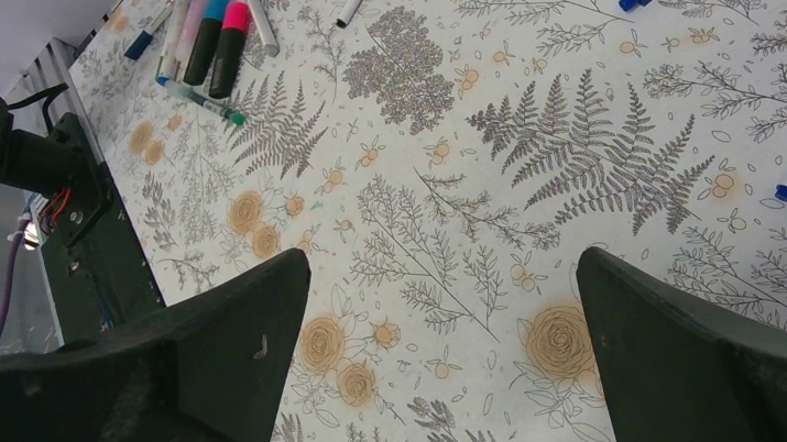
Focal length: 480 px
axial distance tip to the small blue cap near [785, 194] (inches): 3.0
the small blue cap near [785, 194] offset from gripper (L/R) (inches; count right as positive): 6.9
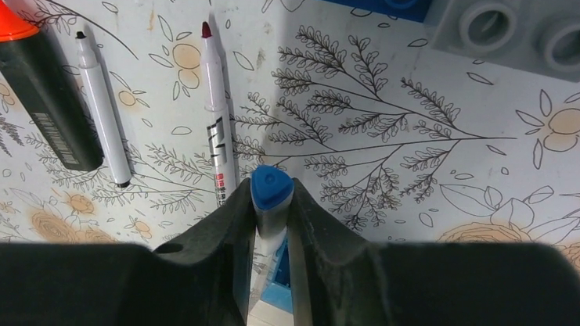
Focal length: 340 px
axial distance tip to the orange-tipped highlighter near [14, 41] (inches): 1.5
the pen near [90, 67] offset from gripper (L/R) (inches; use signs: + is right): -3.1
